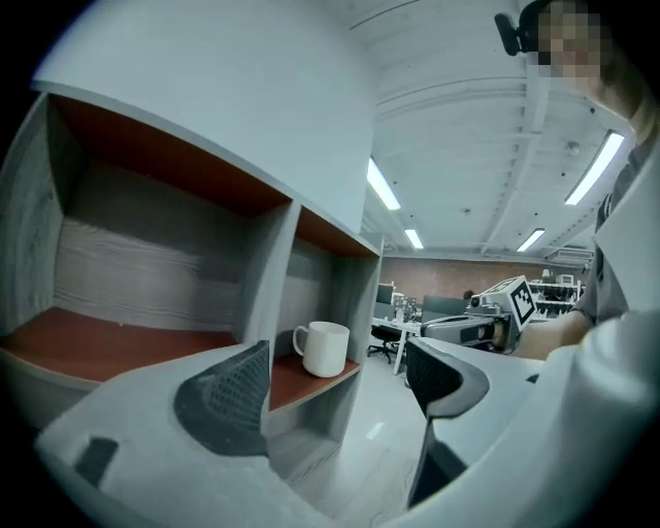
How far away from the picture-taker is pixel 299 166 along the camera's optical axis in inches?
12.97

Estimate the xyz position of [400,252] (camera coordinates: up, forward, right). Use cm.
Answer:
(37.5, 477.6, 218.1)

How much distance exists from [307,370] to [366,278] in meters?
0.240

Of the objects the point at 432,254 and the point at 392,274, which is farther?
the point at 392,274

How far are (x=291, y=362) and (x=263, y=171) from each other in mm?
340

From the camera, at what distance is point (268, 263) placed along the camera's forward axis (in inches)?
6.84

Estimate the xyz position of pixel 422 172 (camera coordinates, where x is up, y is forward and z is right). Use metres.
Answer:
(1.294, 1.847, 1.266)

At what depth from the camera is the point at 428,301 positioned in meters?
2.000

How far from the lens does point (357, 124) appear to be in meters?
0.504

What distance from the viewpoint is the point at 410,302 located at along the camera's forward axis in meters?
2.513

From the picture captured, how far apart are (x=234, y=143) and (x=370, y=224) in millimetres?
3776

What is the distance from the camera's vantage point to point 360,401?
1167mm

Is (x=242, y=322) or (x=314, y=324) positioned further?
(x=314, y=324)

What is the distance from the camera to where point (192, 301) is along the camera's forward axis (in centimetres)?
18.8

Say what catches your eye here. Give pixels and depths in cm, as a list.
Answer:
- cup (326,349): 25.7 cm

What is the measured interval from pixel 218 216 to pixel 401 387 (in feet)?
7.063

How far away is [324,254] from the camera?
0.401 meters

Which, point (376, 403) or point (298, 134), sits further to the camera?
point (376, 403)
